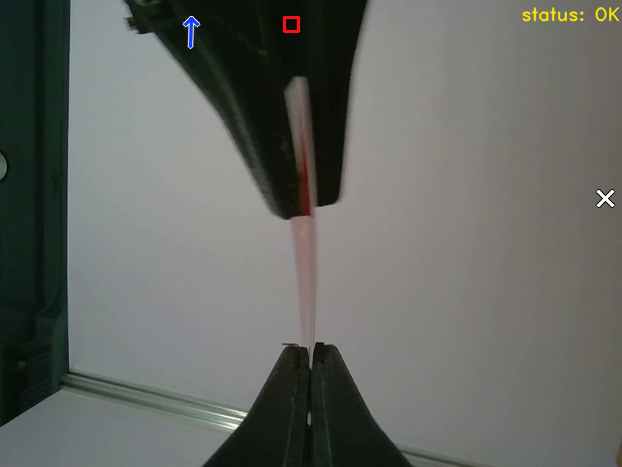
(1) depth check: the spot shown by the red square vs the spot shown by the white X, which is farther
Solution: the spot shown by the white X
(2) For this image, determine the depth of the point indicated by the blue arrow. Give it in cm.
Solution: 6.6 centimeters
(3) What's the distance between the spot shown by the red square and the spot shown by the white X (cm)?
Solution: 60.3 centimeters
